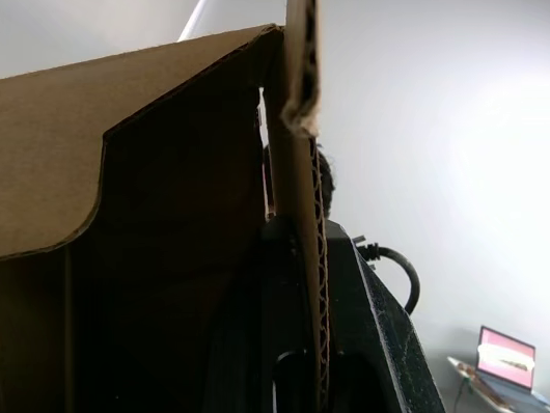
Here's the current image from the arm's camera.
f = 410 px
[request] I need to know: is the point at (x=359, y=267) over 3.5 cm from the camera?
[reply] Yes.
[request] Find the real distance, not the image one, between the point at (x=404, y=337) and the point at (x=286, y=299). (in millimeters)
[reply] 20
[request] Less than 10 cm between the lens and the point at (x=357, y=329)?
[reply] Yes.
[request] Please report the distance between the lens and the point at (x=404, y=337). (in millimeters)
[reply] 67
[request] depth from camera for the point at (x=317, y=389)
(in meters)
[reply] 0.064
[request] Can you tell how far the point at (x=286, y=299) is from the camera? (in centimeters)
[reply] 6.8
